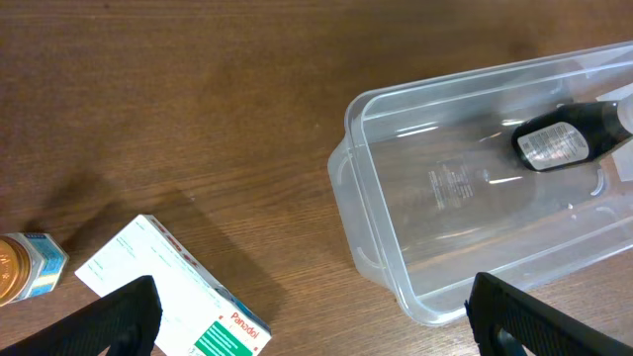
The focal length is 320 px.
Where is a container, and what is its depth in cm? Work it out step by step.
Location: (34, 260)
Edges: (34, 233), (34, 296)
Span in the image = 296 − 233 = 63 px
Physical span ≈ 3.7 cm
Distance from the camera = focal length × physical span ÷ span in the image = 320 × 3.7 ÷ 63 = 18.8 cm
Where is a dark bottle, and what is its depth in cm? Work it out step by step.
Location: (572, 134)
Edges: (568, 105), (581, 163)
Span in the image = √((581 − 568)² + (163 − 105)²) = 59 px
Physical span ≈ 4.8 cm
Distance from the camera = focal length × physical span ÷ span in the image = 320 × 4.8 ÷ 59 = 26.0 cm
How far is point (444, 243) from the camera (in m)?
0.283
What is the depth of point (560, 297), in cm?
30.0
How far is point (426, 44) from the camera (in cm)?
32.0
